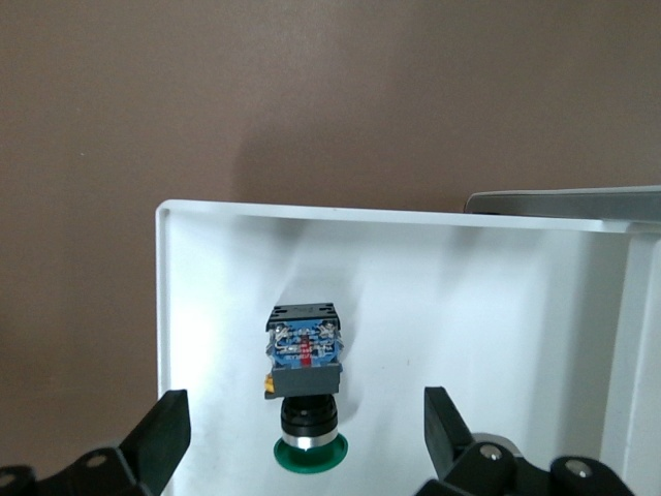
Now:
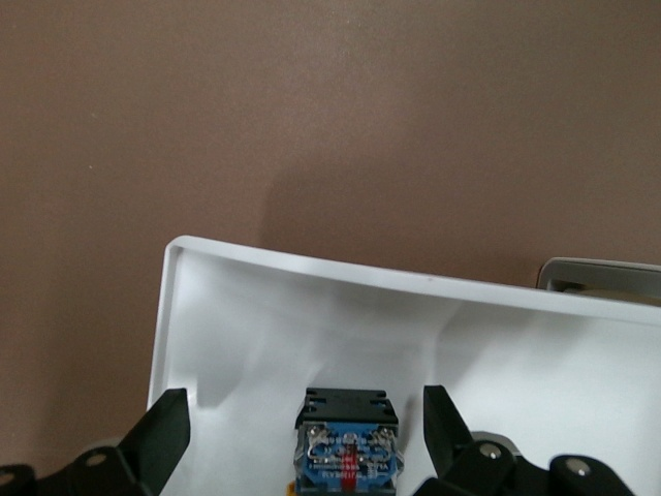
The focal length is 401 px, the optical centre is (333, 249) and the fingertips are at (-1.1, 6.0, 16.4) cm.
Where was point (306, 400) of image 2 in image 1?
[272, 312]
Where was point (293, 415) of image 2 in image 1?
[266, 326]
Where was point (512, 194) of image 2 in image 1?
[437, 144]
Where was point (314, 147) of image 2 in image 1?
[268, 120]
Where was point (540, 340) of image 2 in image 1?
[445, 254]
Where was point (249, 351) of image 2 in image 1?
[229, 283]
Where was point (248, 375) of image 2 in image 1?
[230, 300]
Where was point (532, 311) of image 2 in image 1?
[436, 226]
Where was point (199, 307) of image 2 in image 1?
[189, 253]
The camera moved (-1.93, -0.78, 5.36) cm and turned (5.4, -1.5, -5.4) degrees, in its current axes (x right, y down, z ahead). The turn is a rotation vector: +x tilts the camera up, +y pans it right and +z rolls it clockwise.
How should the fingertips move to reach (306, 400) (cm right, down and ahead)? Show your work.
In image 1: (272, 312)
Lens distortion: small
With the camera's turn undone = (272, 312) rotated by (-5.4, 1.5, 5.4) degrees = (274, 345)
Parallax in y = 345 − 400 = -55 px
Pixels from centre = 345 − 249 = 96 px
Depth = (focal length × move down − pixels from centre × move ahead) / parallax = (401 × (-0.78) − 96 × 5.36) / (-55) = (-312.78 − 514.56) / (-55) = -827.34 / (-55) = 15.0 cm
Right of the camera = (x − centre x) × depth / focal length = (306 − 333) × 15.0 / 401 = -1.0 cm
Down from the camera = (y − centre y) × depth / focal length = (400 − 249) × 15.0 / 401 = 5.6 cm
From the fingertips = (right, down, depth) − fingertips = (-1.0, 5.6, 15.0) − (-1.1, 6.0, 16.4) = (0.1, -0.4, -1.4) cm
Between the fingers? yes
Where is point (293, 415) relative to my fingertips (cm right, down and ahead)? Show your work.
In image 1: (266, 326)
Lens distortion: small
With the camera's turn undone = (266, 326) rotated by (-5.4, 1.5, 5.4) degrees = (267, 359)
Parallax in y = 359 − 415 = -56 px
Pixels from centre = 359 − 249 = 110 px
Depth = (focal length × move down − pixels from centre × move ahead) / parallax = (401 × (-0.78) − 110 × 5.36) / (-56) = (-312.78 − 589.6) / (-56) = -902.38 / (-56) = 16.1 cm
Right of the camera = (x − centre x) × depth / focal length = (293 − 333) × 16.1 / 401 = -1.6 cm
Down from the camera = (y − centre y) × depth / focal length = (415 − 249) × 16.1 / 401 = 6.7 cm
From the fingertips = (right, down, depth) − fingertips = (-1.6, 6.7, 16.1) − (-1.1, 6.0, 16.4) = (-0.5, 0.7, -0.3) cm
Between the fingers? yes
